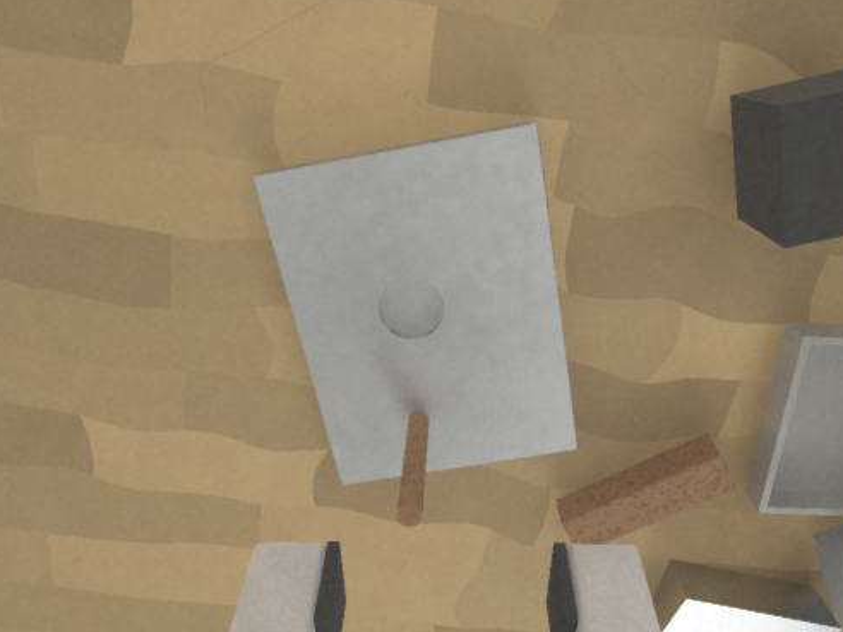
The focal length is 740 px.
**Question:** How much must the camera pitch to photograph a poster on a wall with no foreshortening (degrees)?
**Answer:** Approximately 70°.

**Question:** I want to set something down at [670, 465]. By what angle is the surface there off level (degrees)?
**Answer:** Approximately 89°.

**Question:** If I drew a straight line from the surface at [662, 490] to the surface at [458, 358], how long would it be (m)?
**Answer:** Approximately 0.091 meters.

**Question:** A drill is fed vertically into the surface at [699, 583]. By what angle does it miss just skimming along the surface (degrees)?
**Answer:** Approximately 0°.

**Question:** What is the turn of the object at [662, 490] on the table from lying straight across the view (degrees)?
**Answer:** Approximately 30°.

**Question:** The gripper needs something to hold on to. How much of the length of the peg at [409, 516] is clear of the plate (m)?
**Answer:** Approximately 0.060 meters.

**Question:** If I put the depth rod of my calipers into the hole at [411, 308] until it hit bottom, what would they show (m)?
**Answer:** Approximately 0.003 meters.

